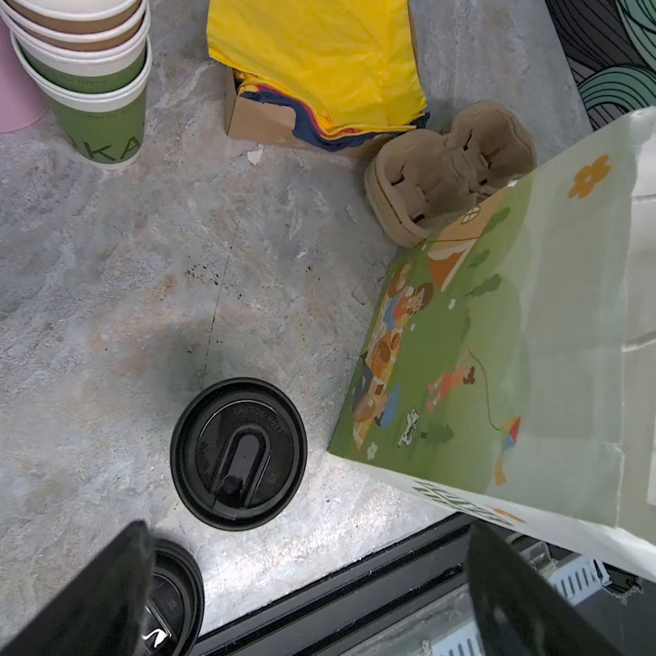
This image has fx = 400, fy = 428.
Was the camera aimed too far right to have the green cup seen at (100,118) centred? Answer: yes
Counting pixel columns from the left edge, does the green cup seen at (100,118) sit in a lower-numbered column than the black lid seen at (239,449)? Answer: yes
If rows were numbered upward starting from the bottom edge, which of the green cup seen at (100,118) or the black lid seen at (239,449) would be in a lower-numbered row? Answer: the black lid
